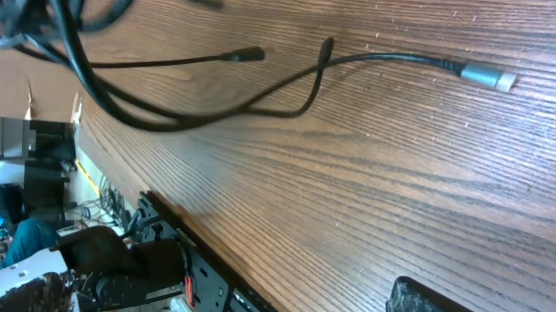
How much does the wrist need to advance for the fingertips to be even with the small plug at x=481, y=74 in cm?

14.8

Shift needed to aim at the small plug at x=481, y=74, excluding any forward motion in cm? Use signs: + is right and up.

(+16.2, +4.3)

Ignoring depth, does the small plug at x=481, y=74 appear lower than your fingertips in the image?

no

